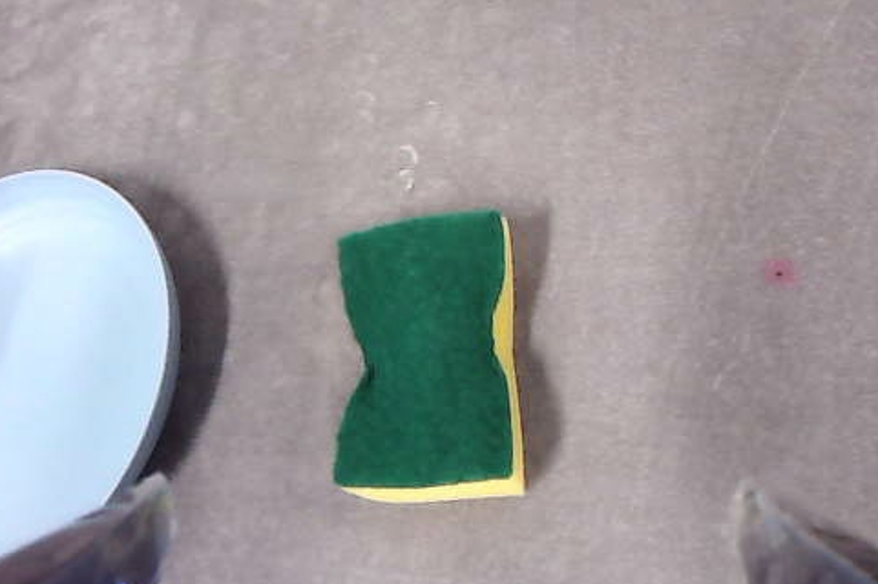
<question>From the camera's view, does the sponge sit to the right or to the left of the light-blue plate near (x=28, y=411)?</question>
<answer>right</answer>
<question>Would a 90 mm advance of the gripper push its fingertips past the spot where they're even with the sponge?</question>
<answer>nope</answer>
